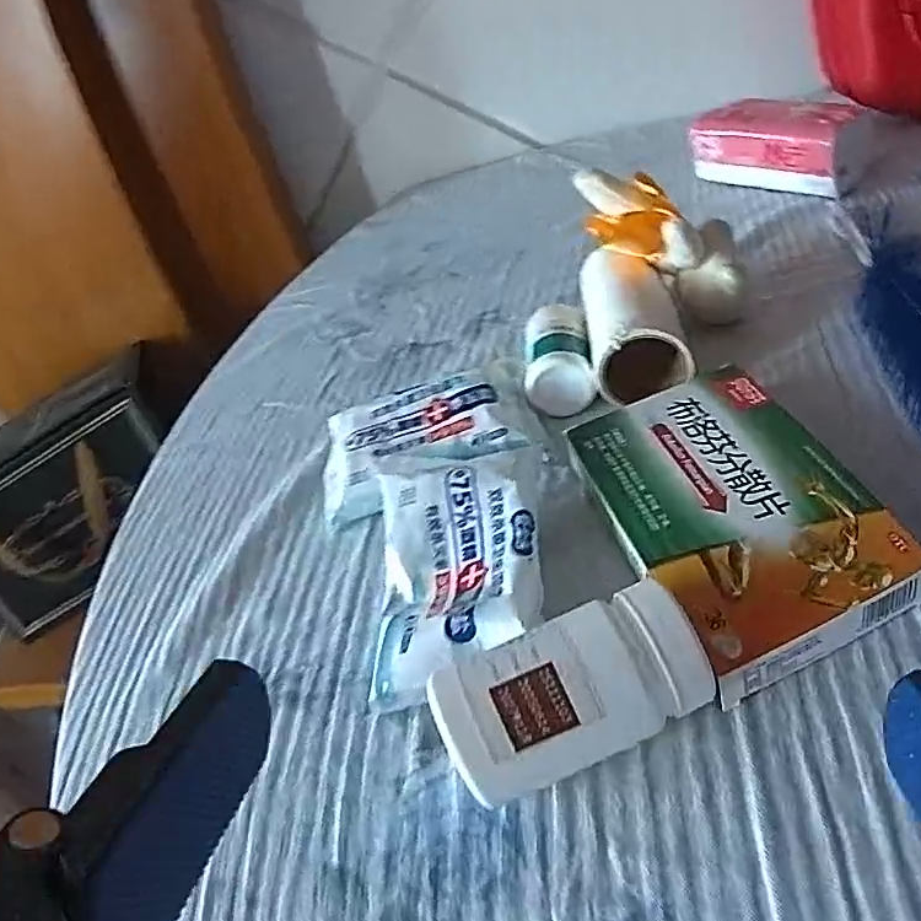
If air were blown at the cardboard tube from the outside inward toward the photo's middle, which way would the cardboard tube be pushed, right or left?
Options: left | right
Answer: left
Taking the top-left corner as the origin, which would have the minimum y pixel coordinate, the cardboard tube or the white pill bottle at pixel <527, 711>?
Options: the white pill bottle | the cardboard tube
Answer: the cardboard tube
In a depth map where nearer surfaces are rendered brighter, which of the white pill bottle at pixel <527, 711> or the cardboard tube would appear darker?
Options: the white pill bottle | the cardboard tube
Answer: the cardboard tube
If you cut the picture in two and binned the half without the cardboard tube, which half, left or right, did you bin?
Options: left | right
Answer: left
